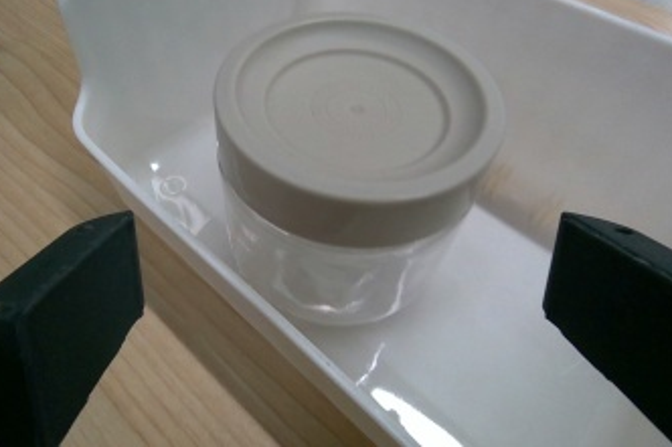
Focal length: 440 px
Operator: How wide is the round cream plastic lid where the fingers would close on it (millimetres)? A rough figure will do. Don't use digits.
Robot: seventy-three millimetres
Operator: Determine whether the tray or the round cream plastic lid is closer to the camera.
Robot: the round cream plastic lid
